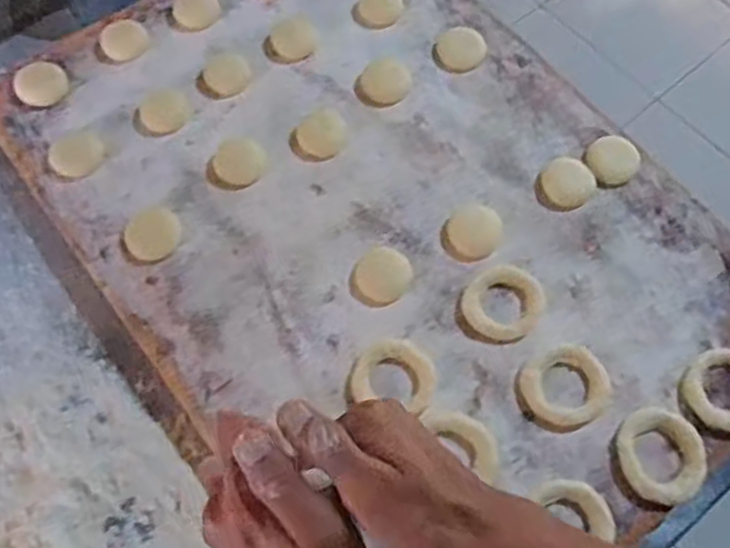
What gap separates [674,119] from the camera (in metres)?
1.74

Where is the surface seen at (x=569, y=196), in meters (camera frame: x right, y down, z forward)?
(0.166, -0.063, 0.589)

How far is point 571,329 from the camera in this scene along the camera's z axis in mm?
544

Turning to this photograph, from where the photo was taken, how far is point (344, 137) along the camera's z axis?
24.30 inches

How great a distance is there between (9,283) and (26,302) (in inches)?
0.85

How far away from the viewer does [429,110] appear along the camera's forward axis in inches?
24.78

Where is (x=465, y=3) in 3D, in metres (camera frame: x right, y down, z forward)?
(0.094, -0.253, 0.681)

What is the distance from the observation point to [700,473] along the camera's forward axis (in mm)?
490

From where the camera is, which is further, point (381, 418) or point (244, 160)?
point (244, 160)

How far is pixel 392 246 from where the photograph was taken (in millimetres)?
573

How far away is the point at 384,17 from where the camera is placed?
0.67 m

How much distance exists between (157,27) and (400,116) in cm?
24.1

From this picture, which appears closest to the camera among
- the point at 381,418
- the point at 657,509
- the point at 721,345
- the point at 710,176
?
the point at 381,418

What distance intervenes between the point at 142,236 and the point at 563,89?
1.243 ft

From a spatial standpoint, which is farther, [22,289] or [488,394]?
[22,289]

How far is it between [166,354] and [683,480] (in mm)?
372

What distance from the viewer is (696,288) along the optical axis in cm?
56.1

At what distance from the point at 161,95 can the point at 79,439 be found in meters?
0.29

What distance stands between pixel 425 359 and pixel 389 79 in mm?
257

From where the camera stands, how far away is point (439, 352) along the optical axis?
53.6cm

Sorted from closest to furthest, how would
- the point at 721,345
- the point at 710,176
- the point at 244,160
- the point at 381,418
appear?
the point at 381,418
the point at 721,345
the point at 244,160
the point at 710,176

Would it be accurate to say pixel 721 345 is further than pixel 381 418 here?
Yes

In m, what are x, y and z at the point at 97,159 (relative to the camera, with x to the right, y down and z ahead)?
(-0.221, -0.095, 0.601)
